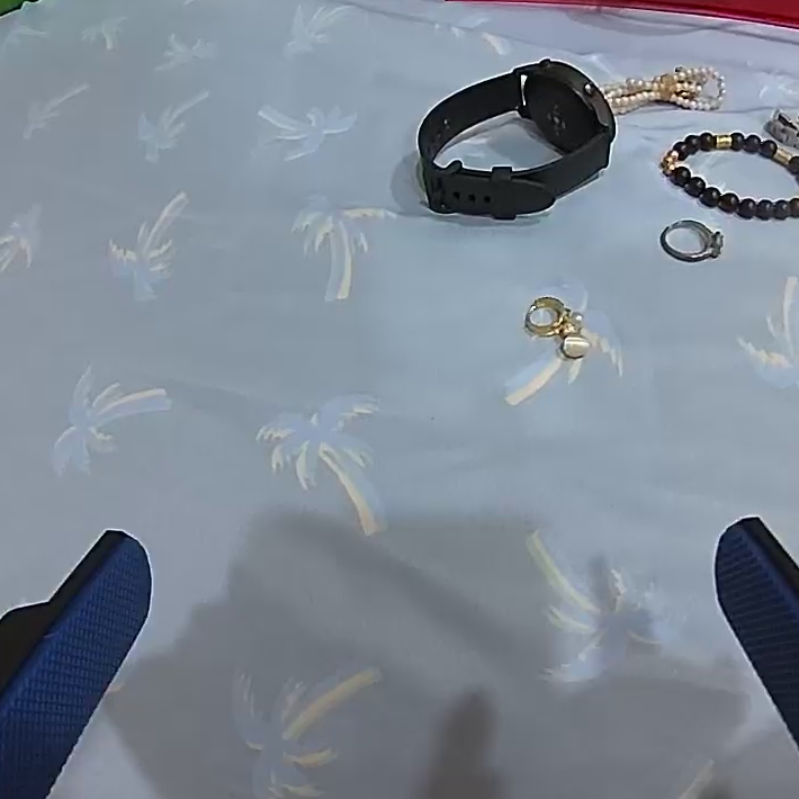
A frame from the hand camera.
In the real world, how wide is the black watch seen at (548, 91) (mm)? Tell me briefly.
The black watch seen at (548, 91) is approximately 80 mm in width.

